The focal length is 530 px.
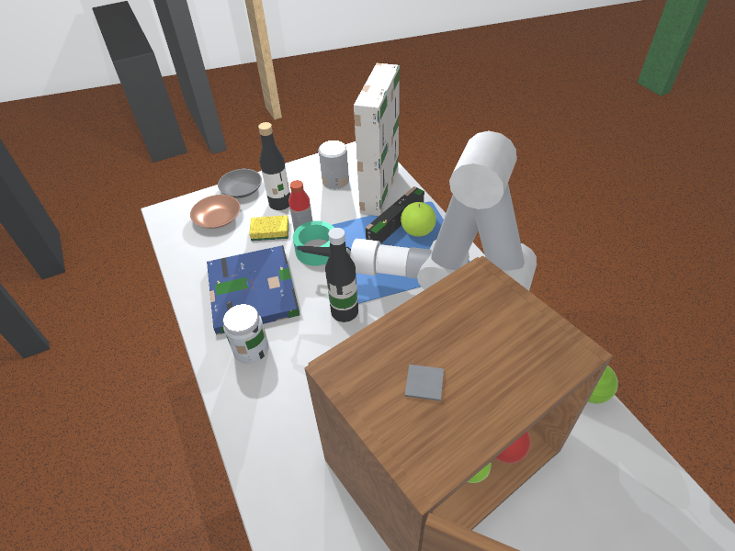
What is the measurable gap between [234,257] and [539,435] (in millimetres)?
755

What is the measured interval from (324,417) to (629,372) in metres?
1.56

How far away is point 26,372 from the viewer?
202.3cm

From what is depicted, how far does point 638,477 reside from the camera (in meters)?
0.89

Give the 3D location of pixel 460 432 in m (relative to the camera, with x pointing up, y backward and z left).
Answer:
(-0.190, -0.641, -0.112)

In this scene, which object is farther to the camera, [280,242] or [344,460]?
[280,242]

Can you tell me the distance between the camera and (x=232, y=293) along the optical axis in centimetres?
116.4

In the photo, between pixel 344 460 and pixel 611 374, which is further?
pixel 611 374

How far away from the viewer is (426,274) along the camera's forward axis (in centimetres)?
105.4

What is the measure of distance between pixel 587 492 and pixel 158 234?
1.10 metres

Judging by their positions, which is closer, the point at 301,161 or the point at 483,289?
the point at 483,289

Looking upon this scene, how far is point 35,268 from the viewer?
7.516ft

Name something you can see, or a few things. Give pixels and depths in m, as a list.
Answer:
- can [333, 164]: 1.370 m
- box [252, 286]: 1.177 m

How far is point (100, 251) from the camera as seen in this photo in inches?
96.72

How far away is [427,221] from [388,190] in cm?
18.8

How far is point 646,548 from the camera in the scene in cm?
81.8

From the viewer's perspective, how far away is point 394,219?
1.28m

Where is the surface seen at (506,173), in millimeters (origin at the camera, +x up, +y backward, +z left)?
(152, -791, -207)
